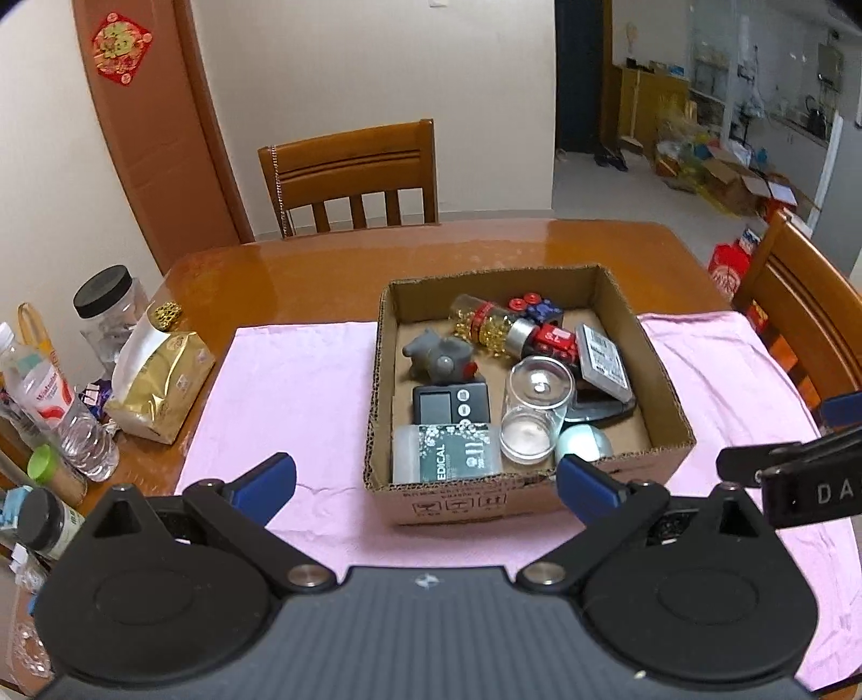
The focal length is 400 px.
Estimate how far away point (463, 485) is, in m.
0.256
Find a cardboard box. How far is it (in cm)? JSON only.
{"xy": [653, 424], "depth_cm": 31.6}
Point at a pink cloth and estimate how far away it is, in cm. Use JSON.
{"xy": [291, 390], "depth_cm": 42.2}
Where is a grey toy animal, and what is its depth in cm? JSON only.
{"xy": [441, 358], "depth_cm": 35.4}
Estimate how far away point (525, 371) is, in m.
0.280
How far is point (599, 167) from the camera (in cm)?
274.4
